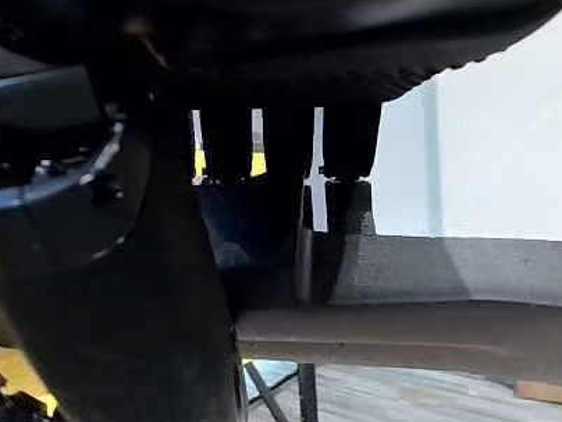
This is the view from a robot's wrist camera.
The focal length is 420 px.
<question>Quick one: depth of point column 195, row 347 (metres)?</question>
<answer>0.073 m</answer>
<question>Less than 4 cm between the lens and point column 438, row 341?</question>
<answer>no</answer>
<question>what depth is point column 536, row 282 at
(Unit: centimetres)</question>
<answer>8.9 cm</answer>
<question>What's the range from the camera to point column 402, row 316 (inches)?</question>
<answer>3.5 in</answer>
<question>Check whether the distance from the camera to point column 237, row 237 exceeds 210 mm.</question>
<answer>no</answer>
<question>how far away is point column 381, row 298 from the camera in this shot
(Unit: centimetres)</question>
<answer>8.7 cm</answer>
